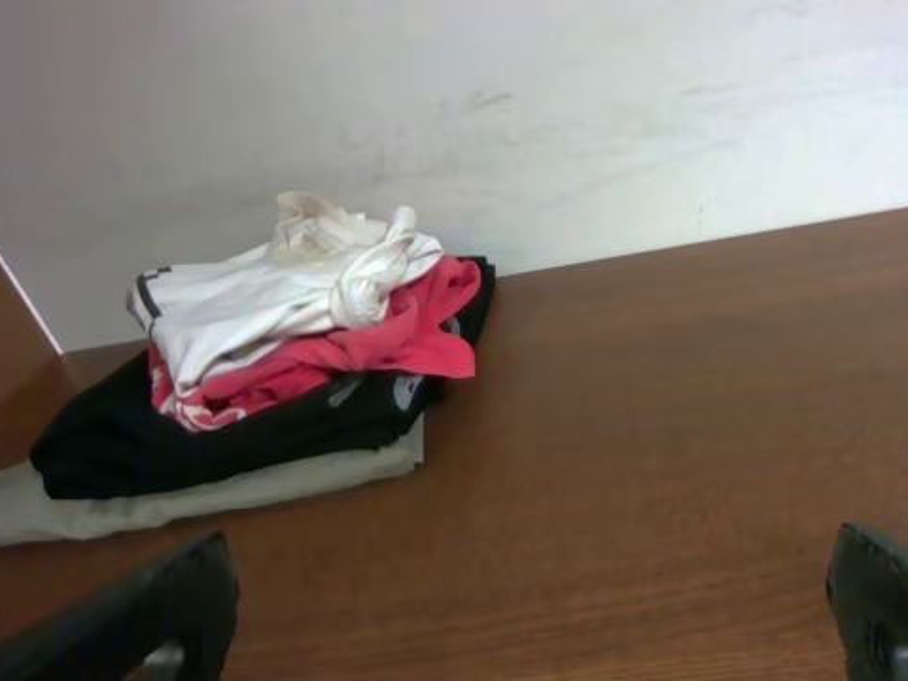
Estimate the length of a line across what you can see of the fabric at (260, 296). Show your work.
Physical size ≈ 18.4 cm
Edges: (160, 354), (412, 211)
Apparent size = √((412 - 160)² + (354 - 211)²) = 290 px
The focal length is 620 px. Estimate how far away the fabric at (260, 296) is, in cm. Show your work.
Distance = focal length · physical size / apparent size = 620 · 18.4 / 290 = 39.3 cm
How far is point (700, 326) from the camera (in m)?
0.48
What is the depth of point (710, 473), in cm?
34.5
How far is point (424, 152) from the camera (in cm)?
57.2
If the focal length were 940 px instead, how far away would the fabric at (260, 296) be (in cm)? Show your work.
Distance = focal length · physical size / apparent size = 940 · 18.4 / 290 = 59.6 cm
